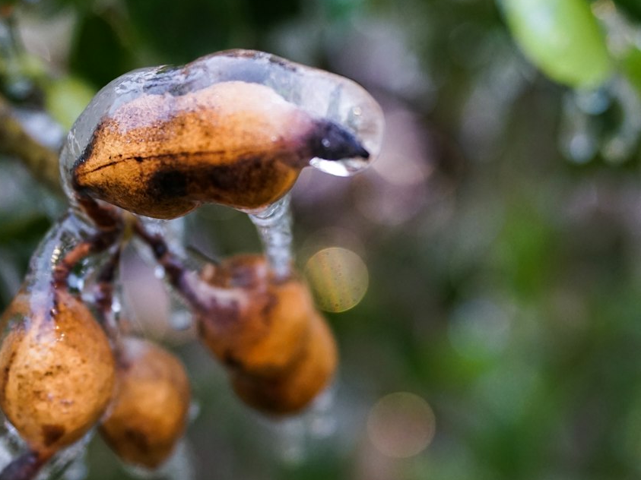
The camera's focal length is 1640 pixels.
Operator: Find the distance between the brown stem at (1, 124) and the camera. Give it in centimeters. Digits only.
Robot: 20.2
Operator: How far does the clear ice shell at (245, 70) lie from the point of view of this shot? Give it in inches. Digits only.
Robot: 6.4
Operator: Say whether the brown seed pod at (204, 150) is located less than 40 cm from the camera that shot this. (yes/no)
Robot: Yes
